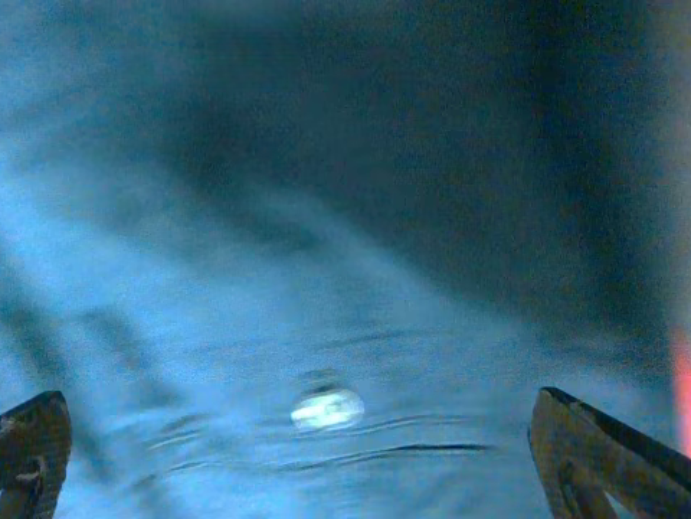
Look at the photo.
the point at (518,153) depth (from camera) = 0.161 m
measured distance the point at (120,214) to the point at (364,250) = 0.091 m
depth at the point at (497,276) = 0.169 m
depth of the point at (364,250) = 0.167 m
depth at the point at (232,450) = 0.179 m
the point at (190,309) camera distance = 0.170 m
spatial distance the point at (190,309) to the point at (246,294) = 0.022 m
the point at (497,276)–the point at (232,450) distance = 0.119 m
